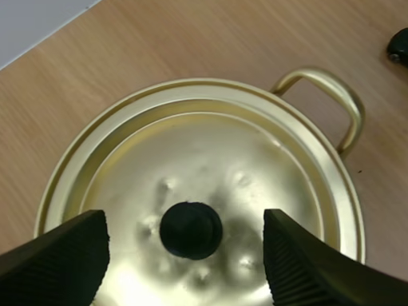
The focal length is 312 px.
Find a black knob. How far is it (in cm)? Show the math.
Position in the image: (190, 229)
Endpoints: (159, 231), (223, 231)
Span in pixels = 223 - 159 = 64 px
Physical span ≈ 3.1 cm
Distance = focal length · physical span / span in pixels = 312 · 3.1 / 64 = 15.1 cm
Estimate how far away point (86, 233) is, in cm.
10.8
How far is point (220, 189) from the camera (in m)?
0.170
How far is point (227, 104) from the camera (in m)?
0.186
